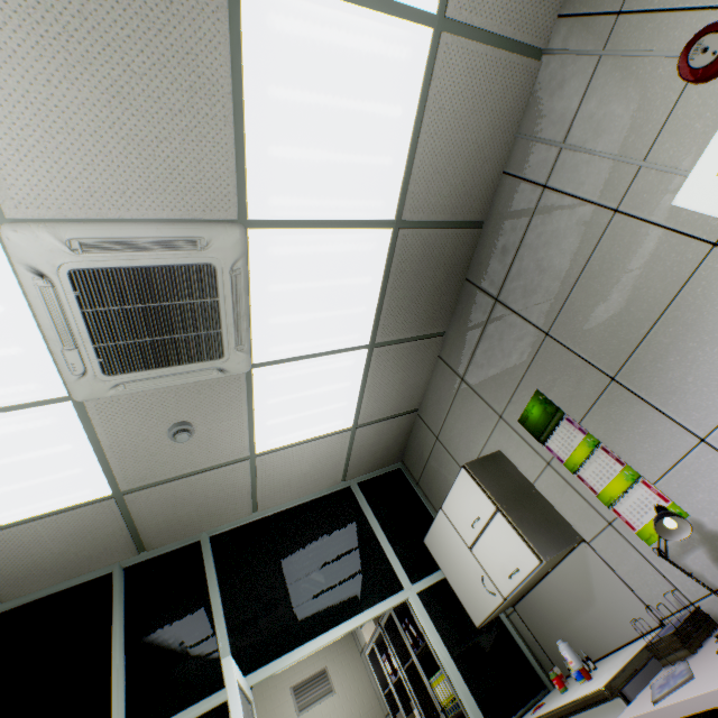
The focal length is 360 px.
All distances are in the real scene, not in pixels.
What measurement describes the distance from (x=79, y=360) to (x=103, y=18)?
1.50 metres

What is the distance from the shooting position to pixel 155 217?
1748mm

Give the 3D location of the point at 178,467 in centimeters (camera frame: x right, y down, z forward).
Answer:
(-141, 85, 281)

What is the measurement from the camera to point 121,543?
304 cm

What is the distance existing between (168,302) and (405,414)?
8.64 feet

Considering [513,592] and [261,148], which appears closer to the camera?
[261,148]

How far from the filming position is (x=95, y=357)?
6.39ft

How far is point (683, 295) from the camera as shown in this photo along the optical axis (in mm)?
1770

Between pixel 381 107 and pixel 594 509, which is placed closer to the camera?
pixel 381 107

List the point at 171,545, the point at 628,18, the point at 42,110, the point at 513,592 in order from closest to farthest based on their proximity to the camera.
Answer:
the point at 42,110 → the point at 628,18 → the point at 513,592 → the point at 171,545

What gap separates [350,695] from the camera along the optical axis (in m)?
6.72

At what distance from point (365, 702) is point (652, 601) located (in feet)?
22.6

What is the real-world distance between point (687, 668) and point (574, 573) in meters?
1.06

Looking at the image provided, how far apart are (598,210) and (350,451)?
2954 millimetres

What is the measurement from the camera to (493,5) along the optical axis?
187 centimetres

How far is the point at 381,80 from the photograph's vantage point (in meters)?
1.84

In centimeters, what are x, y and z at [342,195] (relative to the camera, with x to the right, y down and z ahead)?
(-10, -96, 211)

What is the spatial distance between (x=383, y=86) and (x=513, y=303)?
1.63 m

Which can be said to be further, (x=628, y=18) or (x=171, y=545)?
(x=171, y=545)

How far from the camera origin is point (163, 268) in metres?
1.84

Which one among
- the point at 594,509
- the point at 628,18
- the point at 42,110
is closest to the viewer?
the point at 42,110

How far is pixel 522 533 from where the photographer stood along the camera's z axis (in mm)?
2424

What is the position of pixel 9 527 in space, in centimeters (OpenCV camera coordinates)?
(-237, 115, 244)
